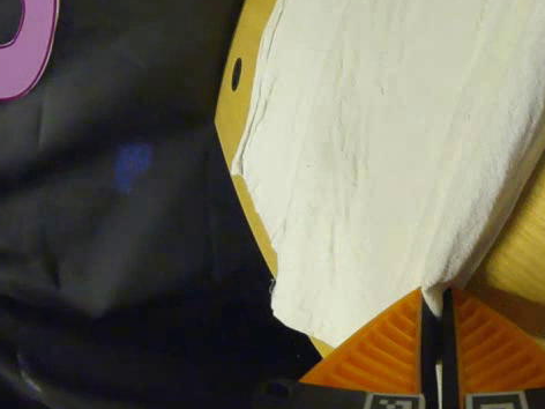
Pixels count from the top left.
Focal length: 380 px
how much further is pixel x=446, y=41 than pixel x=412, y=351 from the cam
3.0 centimetres
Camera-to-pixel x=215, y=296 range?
90.1 centimetres
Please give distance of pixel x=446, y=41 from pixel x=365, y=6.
8.0 centimetres
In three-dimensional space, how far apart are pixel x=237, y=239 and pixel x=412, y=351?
80.0 centimetres
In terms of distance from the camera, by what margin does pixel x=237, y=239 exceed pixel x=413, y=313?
76.7 centimetres
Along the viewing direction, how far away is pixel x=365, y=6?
18.0 centimetres
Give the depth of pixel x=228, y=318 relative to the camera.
83.2 centimetres
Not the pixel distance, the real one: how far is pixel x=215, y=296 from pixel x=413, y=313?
83.7 centimetres
